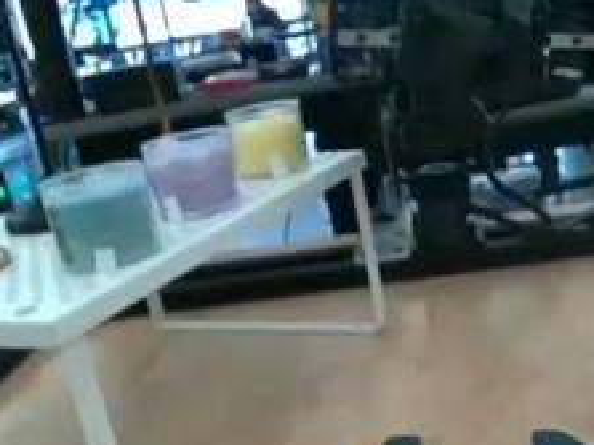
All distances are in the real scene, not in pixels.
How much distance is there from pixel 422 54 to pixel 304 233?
36.8cm

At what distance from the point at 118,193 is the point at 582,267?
43.7 centimetres

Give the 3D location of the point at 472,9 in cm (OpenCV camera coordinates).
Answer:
(11.4, -13.6, 56.0)

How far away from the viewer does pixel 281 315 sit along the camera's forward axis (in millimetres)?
733

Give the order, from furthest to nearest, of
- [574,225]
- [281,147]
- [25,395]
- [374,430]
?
[574,225] > [25,395] > [281,147] > [374,430]

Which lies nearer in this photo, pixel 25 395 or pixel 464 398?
pixel 464 398

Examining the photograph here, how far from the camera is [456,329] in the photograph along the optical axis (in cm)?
63.2

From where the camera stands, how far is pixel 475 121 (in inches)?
28.25

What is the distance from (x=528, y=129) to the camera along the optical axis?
3.694ft

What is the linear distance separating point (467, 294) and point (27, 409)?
349 mm

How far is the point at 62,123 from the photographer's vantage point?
1.139 metres

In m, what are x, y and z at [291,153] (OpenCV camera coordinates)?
(-0.002, -0.045, 0.590)

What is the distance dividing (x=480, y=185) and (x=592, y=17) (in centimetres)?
20.3

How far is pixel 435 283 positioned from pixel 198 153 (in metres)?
0.314

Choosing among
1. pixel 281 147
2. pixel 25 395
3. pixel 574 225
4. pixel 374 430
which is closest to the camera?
pixel 374 430

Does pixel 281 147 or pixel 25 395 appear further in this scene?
pixel 25 395

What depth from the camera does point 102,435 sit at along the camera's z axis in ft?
1.257

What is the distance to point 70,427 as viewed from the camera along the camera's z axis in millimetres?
593

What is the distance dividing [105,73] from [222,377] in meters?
0.629

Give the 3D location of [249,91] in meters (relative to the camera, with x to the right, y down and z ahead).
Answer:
(-0.057, -0.163, 1.134)

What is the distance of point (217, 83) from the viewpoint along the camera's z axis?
3.787ft

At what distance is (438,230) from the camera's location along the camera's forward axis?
2.503ft
